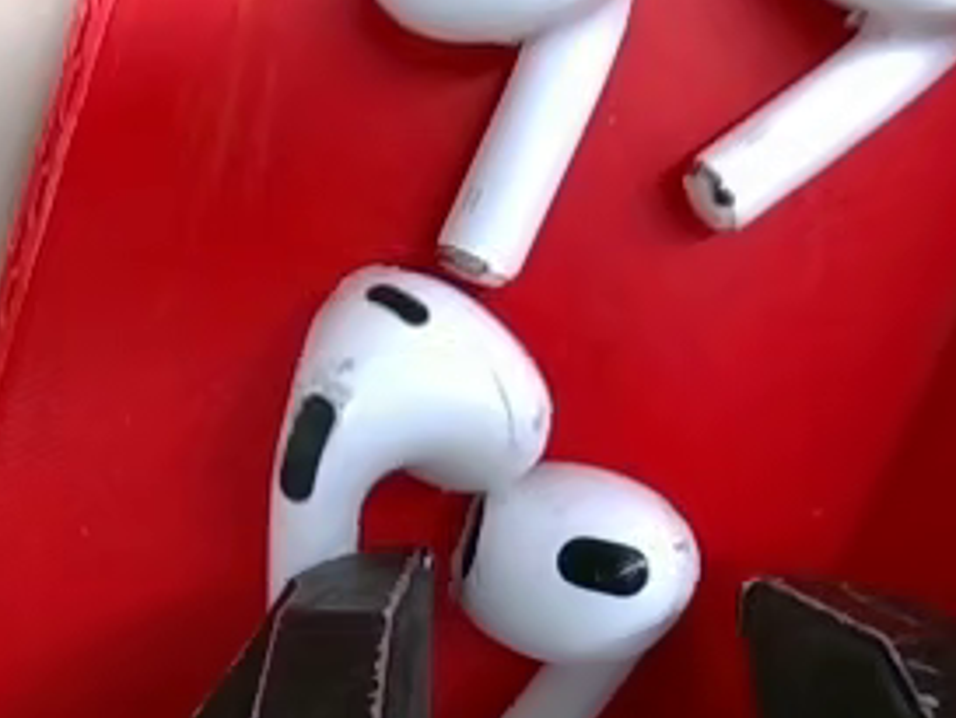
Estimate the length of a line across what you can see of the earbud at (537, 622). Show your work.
True size ≈ 1.7 cm
Edge pixels: (455, 558), (615, 684)
Apparent size = √((615 - 455)² + (684 - 558)²) = 204 px
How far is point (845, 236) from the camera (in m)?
0.106
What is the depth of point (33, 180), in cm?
9.6
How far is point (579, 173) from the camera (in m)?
0.101
